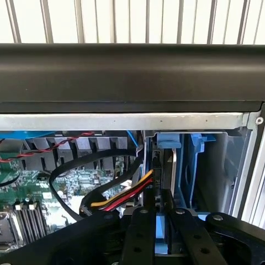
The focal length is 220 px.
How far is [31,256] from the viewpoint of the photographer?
0.241 feet

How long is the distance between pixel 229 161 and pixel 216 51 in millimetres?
99

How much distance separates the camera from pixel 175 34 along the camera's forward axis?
271mm

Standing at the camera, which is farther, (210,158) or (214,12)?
(214,12)

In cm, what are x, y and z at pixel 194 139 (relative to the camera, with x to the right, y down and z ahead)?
(4.9, 0.5, 17.0)

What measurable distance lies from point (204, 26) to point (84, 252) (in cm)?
27.7

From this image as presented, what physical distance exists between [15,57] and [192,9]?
0.223 metres

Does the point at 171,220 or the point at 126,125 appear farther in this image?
the point at 126,125

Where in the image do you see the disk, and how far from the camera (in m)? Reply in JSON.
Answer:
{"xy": [166, 166], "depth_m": 0.166}

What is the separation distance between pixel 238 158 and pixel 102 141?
12.3 centimetres

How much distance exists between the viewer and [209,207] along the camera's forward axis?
0.216m

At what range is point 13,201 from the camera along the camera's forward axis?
0.344 m

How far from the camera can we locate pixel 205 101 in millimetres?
127

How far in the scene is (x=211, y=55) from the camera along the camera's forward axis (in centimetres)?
12.0

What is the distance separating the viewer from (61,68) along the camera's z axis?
120mm

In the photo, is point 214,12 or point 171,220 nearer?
point 171,220

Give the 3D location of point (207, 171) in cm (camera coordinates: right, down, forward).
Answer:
(7.7, 4.1, 22.0)

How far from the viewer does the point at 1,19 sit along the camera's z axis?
0.867ft
